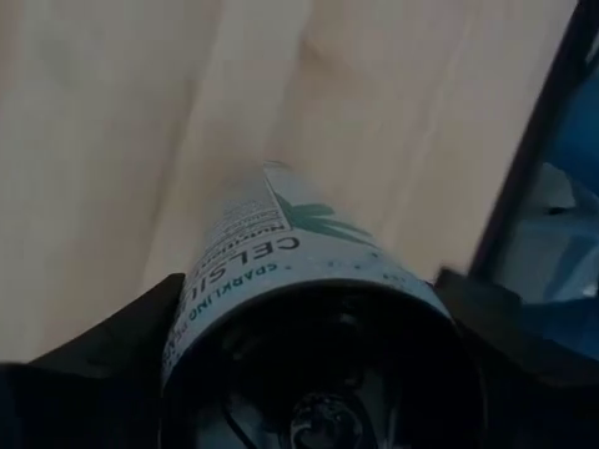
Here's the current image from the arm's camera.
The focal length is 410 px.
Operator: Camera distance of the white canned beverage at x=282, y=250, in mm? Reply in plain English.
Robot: Looking through the camera, the white canned beverage at x=282, y=250 is about 77 millimetres away.
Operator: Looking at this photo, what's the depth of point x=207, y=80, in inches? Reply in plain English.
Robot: Point x=207, y=80 sits 8.7 inches from the camera.
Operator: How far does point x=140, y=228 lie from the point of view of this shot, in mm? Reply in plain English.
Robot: From where the picture was taken, point x=140, y=228 is about 229 millimetres away.
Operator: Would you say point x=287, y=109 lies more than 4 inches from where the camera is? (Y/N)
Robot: Y
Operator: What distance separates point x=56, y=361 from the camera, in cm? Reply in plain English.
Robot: Point x=56, y=361 sits 5.8 centimetres from the camera.
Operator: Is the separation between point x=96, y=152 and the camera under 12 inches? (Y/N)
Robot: Y
